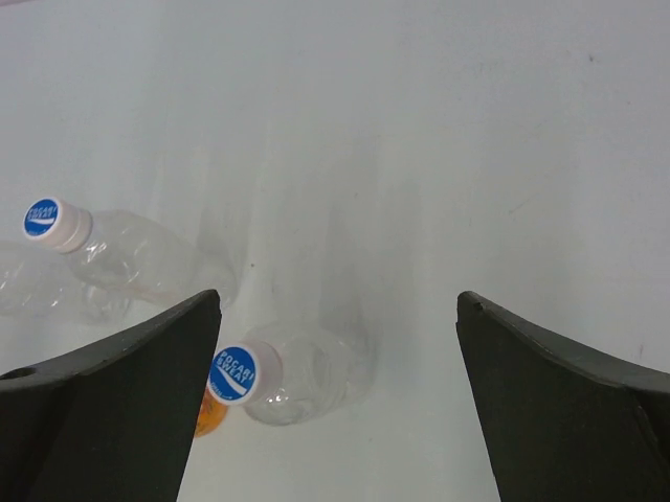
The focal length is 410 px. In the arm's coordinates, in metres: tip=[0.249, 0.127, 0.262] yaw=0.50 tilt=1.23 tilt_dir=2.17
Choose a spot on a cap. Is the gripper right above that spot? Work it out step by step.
Cap: pixel (54, 224)
Where the gripper would land: (409, 354)
Error right in the image ~ -0.183 m
Error up in the image ~ 0.063 m
Image right, in the arm's axes = (cos(yaw), sin(yaw)) = (cos(0.50), sin(0.50)) = (0.878, 0.479)
Image up, in the arm's axes = (-sin(yaw), cos(yaw)) = (-0.479, 0.878)
Move = error right * image right + error up * image up = -0.183 * (0.878, 0.479) + 0.063 * (-0.479, 0.878) = (-0.191, -0.032) m
Goal = tip + move = (0.249, 0.127) + (-0.191, -0.032) = (0.058, 0.095) m
Length of the move = sqrt((-0.191)**2 + (-0.032)**2) = 0.194 m
Lined up (within 0.02 m)? 0.194 >= 0.02, so no
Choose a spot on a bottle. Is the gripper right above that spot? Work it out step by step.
Bottle: pixel (117, 250)
Where the gripper would land: (409, 354)
Error right in the image ~ -0.178 m
Error up in the image ~ 0.061 m
Image right, in the arm's axes = (cos(yaw), sin(yaw)) = (cos(0.50), sin(0.50)) = (0.878, 0.479)
Image up, in the arm's axes = (-sin(yaw), cos(yaw)) = (-0.479, 0.878)
Move = error right * image right + error up * image up = -0.178 * (0.878, 0.479) + 0.061 * (-0.479, 0.878) = (-0.186, -0.032) m
Goal = tip + move = (0.249, 0.127) + (-0.186, -0.032) = (0.063, 0.095) m
Length of the move = sqrt((-0.186)**2 + (-0.032)**2) = 0.189 m
Lined up (within 0.02 m)? 0.189 >= 0.02, so no
